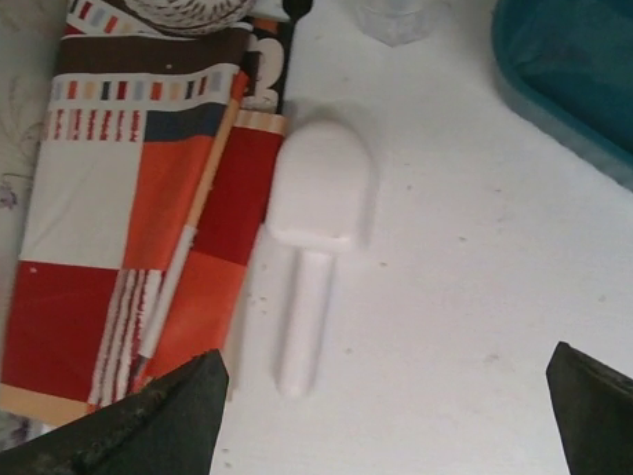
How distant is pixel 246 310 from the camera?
388mm

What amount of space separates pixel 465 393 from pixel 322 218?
15.3 centimetres

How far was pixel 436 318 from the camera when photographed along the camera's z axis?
36.5cm

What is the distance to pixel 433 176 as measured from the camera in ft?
1.239

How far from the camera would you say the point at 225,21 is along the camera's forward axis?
36.2 cm

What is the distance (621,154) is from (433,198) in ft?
0.395

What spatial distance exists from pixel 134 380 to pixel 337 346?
0.138 meters

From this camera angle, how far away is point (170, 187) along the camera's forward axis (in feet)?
1.232

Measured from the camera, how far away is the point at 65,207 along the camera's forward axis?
1.338 ft

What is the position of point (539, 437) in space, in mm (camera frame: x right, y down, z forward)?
(150, 134, 344)

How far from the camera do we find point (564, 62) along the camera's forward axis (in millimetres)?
368

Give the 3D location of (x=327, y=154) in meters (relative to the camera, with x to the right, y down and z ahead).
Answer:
(0.008, -0.052, 0.350)

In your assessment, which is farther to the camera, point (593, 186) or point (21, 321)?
point (21, 321)

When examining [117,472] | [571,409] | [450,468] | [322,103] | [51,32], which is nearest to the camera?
[117,472]

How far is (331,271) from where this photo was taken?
0.381 meters

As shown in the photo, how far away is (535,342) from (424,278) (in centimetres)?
8.6

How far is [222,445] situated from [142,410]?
0.307 meters

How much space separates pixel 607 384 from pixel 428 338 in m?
0.267

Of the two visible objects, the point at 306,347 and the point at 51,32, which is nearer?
the point at 306,347

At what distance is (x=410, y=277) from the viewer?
0.372m

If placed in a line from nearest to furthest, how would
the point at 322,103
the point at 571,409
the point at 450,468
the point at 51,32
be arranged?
the point at 571,409
the point at 450,468
the point at 322,103
the point at 51,32

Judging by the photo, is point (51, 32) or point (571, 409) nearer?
point (571, 409)

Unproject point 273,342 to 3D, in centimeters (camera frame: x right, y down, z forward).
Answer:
(-3.0, 7.5, 38.2)
